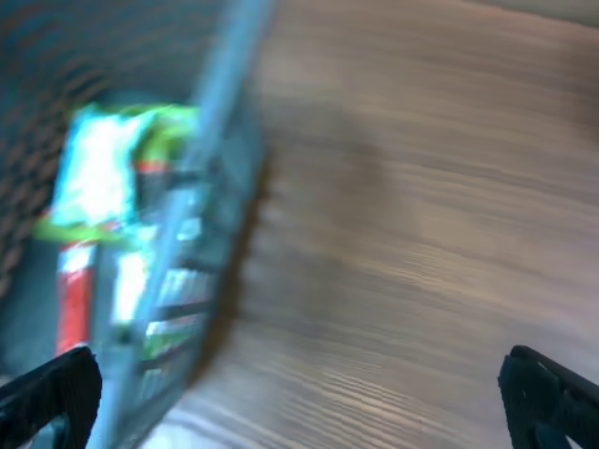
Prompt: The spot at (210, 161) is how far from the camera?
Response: 237 mm.

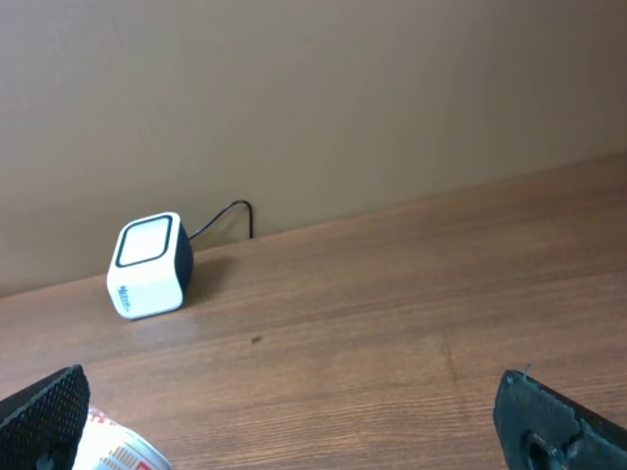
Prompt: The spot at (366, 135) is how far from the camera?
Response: 589 mm.

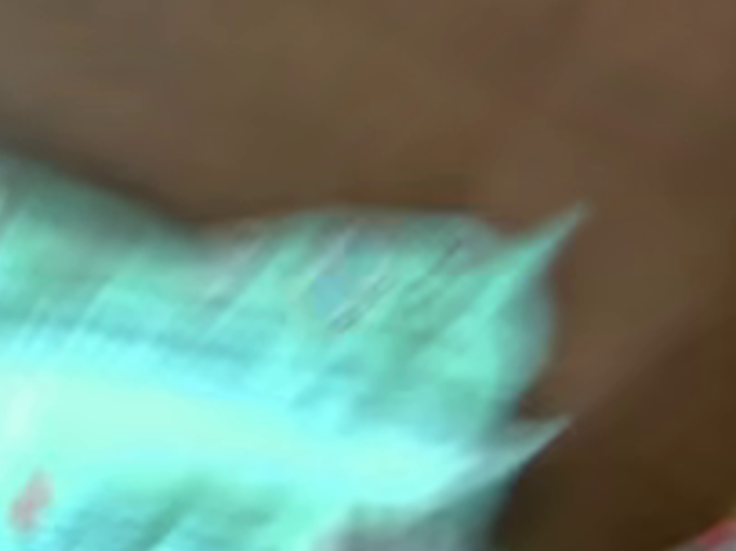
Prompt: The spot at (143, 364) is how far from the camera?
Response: 171 mm.

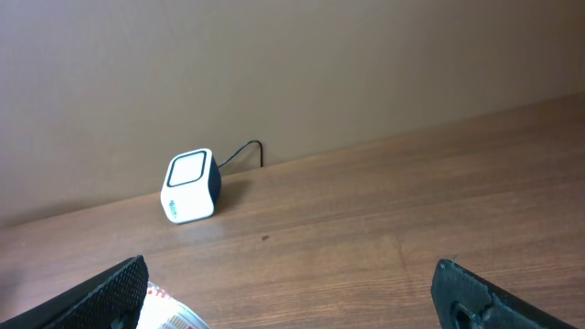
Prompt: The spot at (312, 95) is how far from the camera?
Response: 588 mm.

